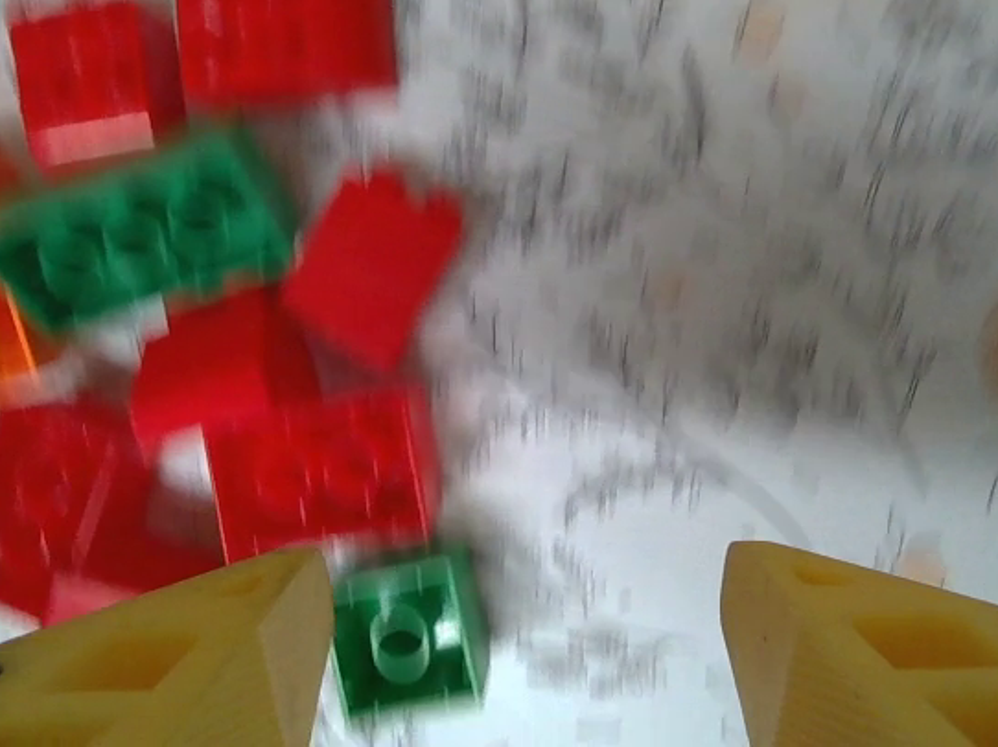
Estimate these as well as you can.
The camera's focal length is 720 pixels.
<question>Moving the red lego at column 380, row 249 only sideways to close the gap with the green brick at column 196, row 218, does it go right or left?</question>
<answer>left</answer>
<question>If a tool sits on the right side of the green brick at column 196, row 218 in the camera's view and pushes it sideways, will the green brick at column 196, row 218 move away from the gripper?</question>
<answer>yes</answer>
